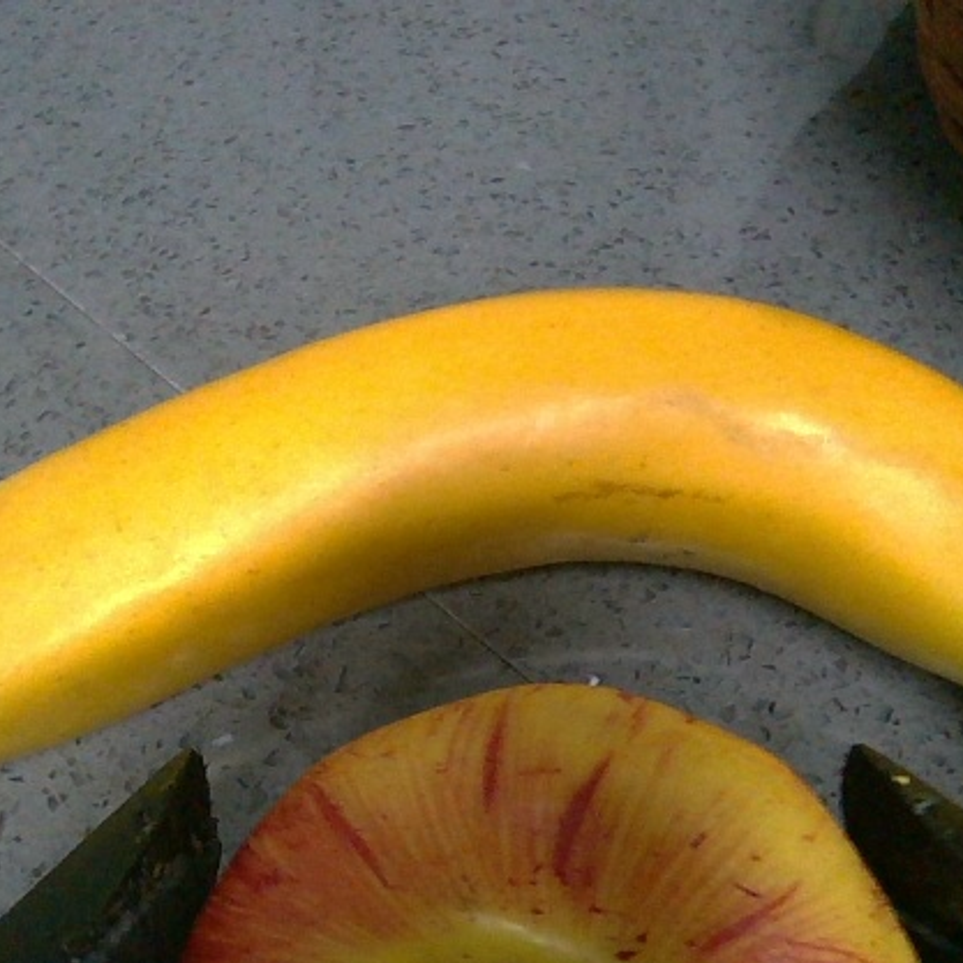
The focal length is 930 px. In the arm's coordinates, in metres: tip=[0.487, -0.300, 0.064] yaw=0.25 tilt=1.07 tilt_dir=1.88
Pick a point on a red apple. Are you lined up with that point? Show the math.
Red apple: at (560, 894)
Going straight down, the gripper lands at: (504, 761)
Gap right in the image: about 0.004 m
Gap up in the image: about -0.018 m
Image right, in the arm's axes = (cos(yaw), sin(yaw)) = (cos(0.25), sin(0.25)) = (0.969, 0.247)
Image up, in the arm's axes = (-sin(yaw), cos(yaw)) = (-0.247, 0.969)
Move = gap right * image right + gap up * image up = 0.004 * (0.969, 0.247) + (-0.018) * (-0.247, 0.969) = (0.008, -0.016) m
Goal = tip + move = (0.487, -0.300) + (0.008, -0.016) = (0.495, -0.316) m
Length of the move = sqrt(0.008^2 + (-0.016)^2) = 0.018 m
Lined up (within 0.02 m)? 0.018 < 0.02, so yes
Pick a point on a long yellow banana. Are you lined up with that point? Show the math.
Long yellow banana: at (740, 439)
Going straight down, the gripper lands at: (504, 761)
Gap right in the image: about 0.032 m
Gap up in the image: about 0.043 m
Image right, in the arm's axes = (cos(yaw), sin(yaw)) = (cos(0.25), sin(0.25)) = (0.969, 0.247)
Image up, in the arm's axes = (-sin(yaw), cos(yaw)) = (-0.247, 0.969)
Move = gap right * image right + gap up * image up = 0.032 * (0.969, 0.247) + 0.043 * (-0.247, 0.969) = (0.020, 0.050) m
Goal = tip + move = (0.487, -0.300) + (0.020, 0.050) = (0.507, -0.250) m
Length of the move = sqrt(0.020^2 + 0.050^2) = 0.054 m
Lined up (within 0.02 m)? 0.054 >= 0.02, so no
